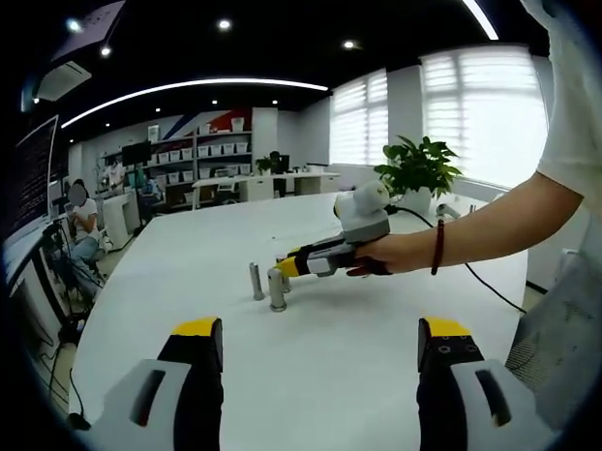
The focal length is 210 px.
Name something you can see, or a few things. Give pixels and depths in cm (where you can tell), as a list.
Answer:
- potted plant [419,169]: 73.3 cm
- seated person [83,223]

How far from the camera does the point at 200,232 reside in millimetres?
630

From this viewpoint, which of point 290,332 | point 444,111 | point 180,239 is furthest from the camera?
point 444,111

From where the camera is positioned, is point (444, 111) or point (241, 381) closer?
point (241, 381)

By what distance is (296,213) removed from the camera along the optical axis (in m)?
0.84

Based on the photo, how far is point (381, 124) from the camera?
116.11 inches

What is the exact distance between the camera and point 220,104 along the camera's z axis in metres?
4.56

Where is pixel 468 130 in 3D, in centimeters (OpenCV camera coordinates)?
(192.1, -114.7, 157.8)

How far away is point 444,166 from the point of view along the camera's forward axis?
2.287 feet

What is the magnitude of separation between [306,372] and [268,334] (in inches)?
3.03

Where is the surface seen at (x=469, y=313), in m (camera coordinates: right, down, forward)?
(0.269, 0.141, 0.221)

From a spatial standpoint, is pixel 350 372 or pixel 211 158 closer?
pixel 350 372

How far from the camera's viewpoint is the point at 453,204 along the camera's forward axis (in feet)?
3.42

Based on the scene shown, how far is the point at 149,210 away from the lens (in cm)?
323.2

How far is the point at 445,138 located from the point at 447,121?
0.24m

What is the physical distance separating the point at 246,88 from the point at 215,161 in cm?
210.2

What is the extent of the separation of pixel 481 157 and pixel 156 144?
6.35 metres

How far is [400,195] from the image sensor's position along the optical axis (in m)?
0.85
